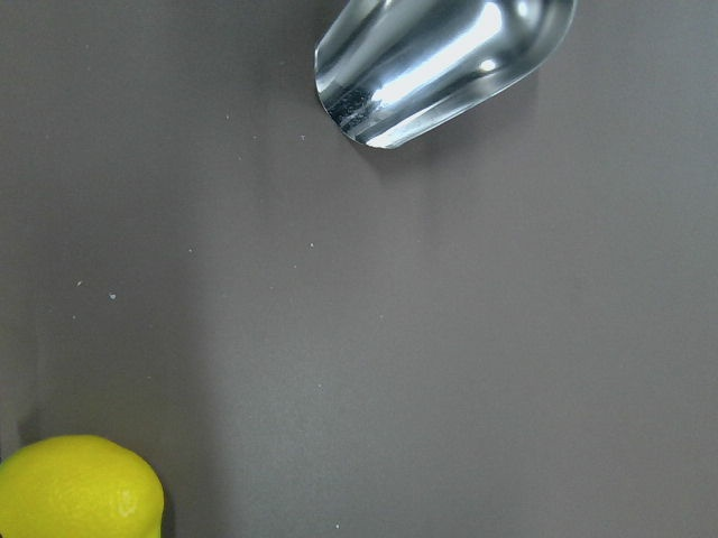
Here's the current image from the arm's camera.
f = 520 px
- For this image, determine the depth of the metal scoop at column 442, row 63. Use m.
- about 0.285 metres
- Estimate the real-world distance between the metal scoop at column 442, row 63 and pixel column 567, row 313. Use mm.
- about 175 millimetres
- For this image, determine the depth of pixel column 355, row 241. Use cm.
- about 31.5 centimetres
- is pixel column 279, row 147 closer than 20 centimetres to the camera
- no
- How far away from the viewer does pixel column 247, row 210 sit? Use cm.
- about 30.6 centimetres
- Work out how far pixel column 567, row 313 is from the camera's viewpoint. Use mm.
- about 336 millimetres
